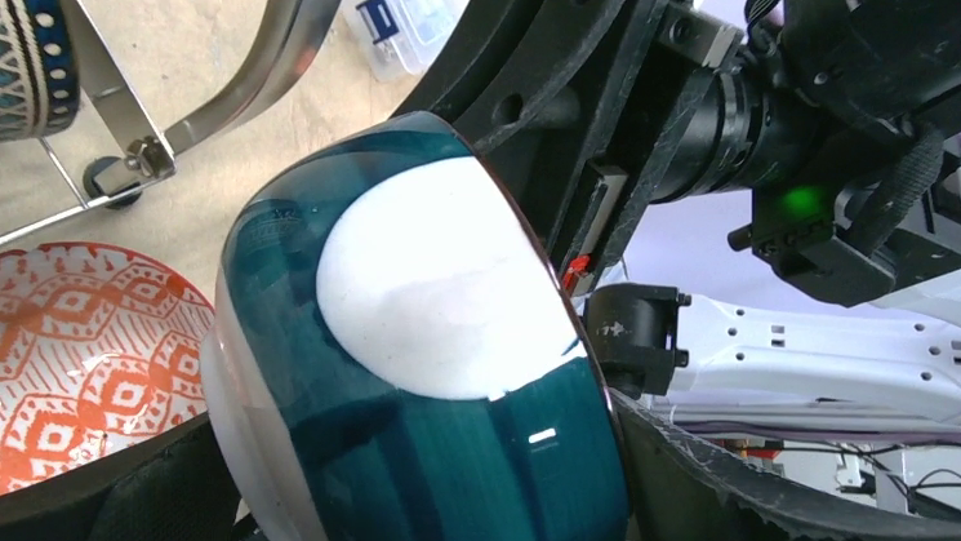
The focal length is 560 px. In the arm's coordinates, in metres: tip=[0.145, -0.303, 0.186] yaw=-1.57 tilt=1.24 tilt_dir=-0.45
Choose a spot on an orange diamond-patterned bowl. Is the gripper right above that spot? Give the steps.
Orange diamond-patterned bowl: pixel (52, 340)
Going straight down, the gripper lands at: (154, 404)
Offset right in the image ~ -0.041 m
Offset up in the image ~ 0.025 m
Image right, in the arm's axes = (cos(yaw), sin(yaw)) = (cos(-1.57), sin(-1.57)) = (0.001, -1.000)
Image up, in the arm's axes = (-sin(yaw), cos(yaw)) = (1.000, 0.001)
Move = offset right * image right + offset up * image up = -0.041 * (0.001, -1.000) + 0.025 * (1.000, 0.001) = (0.025, 0.041) m
Goal = tip + move = (0.145, -0.303) + (0.025, 0.041) = (0.170, -0.262) m
Distance to move = sqrt(0.025**2 + 0.041**2) = 0.048 m
Lined up (within 0.02 m)? 0.048 >= 0.02, so no
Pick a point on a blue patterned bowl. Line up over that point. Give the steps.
Blue patterned bowl: pixel (409, 404)
Going straight down, the gripper lands at: (154, 404)
Offset right in the image ~ -0.051 m, ignoring height (the point only appears right of the landing spot because of the viewpoint)
Offset up in the image ~ -0.002 m
Image right, in the arm's axes = (cos(yaw), sin(yaw)) = (cos(-1.57), sin(-1.57)) = (0.001, -1.000)
Image up, in the arm's axes = (-sin(yaw), cos(yaw)) = (1.000, 0.001)
Move = offset right * image right + offset up * image up = -0.051 * (0.001, -1.000) + (-0.002) * (1.000, 0.001) = (-0.002, 0.051) m
Goal = tip + move = (0.145, -0.303) + (-0.002, 0.051) = (0.143, -0.252) m
Distance to move = sqrt((-0.002)**2 + 0.051**2) = 0.051 m
Lined up already (within 0.02 m)? 0.051 >= 0.02, so no
